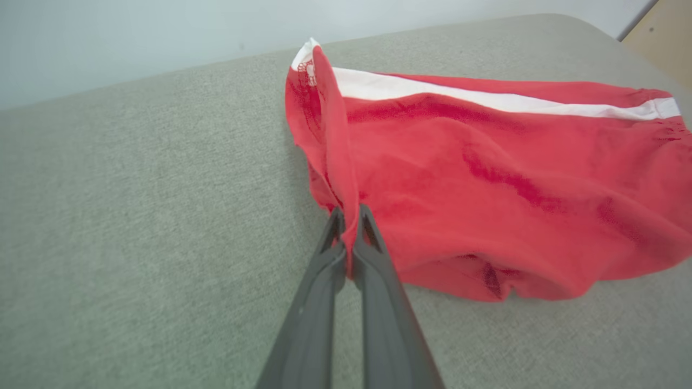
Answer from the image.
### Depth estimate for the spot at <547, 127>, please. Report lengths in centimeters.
22.1 centimetres.

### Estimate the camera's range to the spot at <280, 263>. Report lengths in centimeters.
14.0 centimetres.

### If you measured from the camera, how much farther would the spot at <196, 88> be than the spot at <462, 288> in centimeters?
6.7 centimetres.

